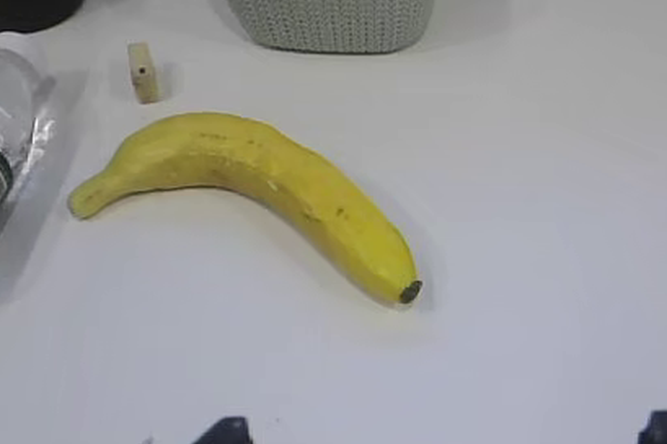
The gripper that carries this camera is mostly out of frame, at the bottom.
**Question:** Does aligning the hand with the curved yellow banana at pixel (x=255, y=186) involve moving right? Yes or no?
**Answer:** no

**Question:** From where this photo was taken, how far away is the curved yellow banana at pixel (x=255, y=186)?
**Answer:** Roughly 0.429 meters.

